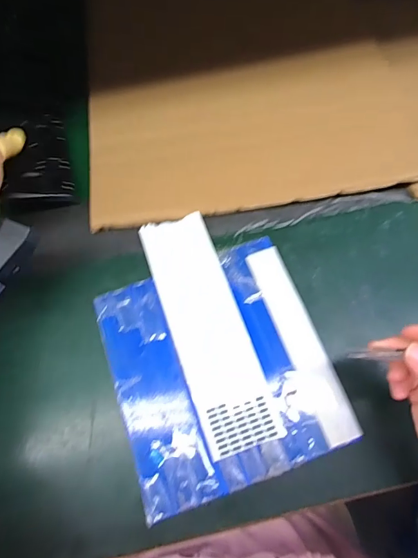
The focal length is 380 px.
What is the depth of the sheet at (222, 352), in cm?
36.1
